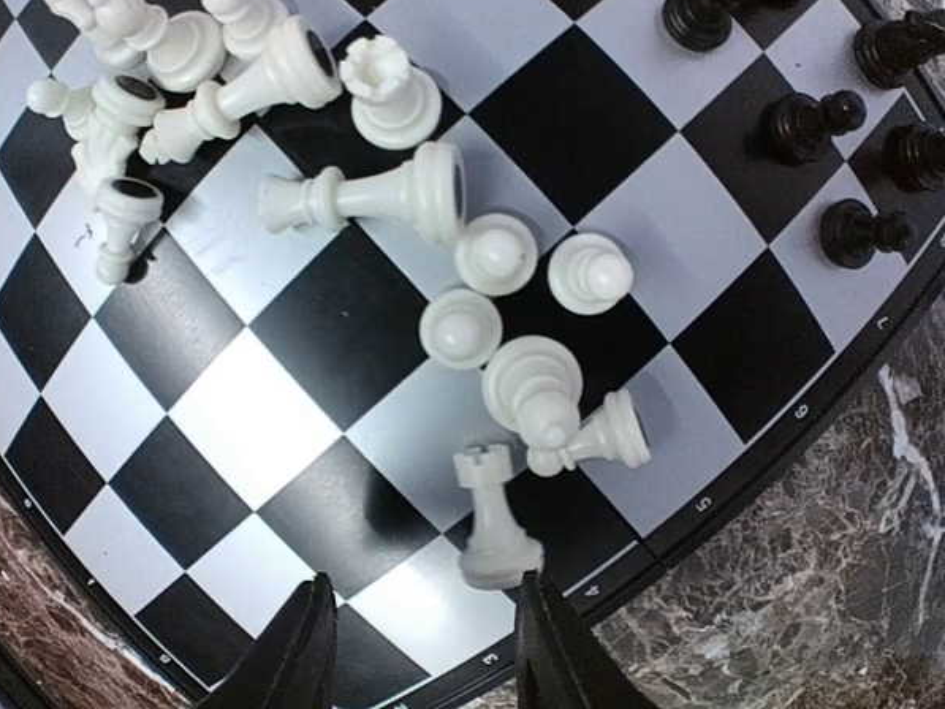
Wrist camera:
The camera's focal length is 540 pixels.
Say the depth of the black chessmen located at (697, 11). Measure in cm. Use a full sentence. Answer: The estimated depth of the black chessmen located at (697, 11) from the camera is 8.7 centimetres.
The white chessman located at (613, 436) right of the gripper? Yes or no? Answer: yes
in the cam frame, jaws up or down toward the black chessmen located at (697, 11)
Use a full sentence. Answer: For the jaws to point directly at the black chessmen located at (697, 11), the camera frame direction is up.
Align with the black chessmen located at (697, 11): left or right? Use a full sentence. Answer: From the hand's current position, the black chessmen located at (697, 11) is to the right.
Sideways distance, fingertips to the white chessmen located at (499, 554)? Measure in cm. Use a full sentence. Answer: For the fingers to line up with the white chessmen located at (499, 554), the hand should shift 1.5 centimetres to the right.
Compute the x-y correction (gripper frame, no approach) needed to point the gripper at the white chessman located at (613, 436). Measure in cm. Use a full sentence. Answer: To center the white chessman located at (613, 436) on the tool axis, the gripper moves 3.8 centimetres to the right and 2.2 centimetres up.
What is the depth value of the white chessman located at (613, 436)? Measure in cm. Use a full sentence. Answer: As far as I can tell, the white chessman located at (613, 436) is 10.6 centimetres from the camera.
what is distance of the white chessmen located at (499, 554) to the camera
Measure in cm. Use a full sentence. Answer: In this image, the depth of the white chessmen located at (499, 554) is roughly 10.3 centimetres.
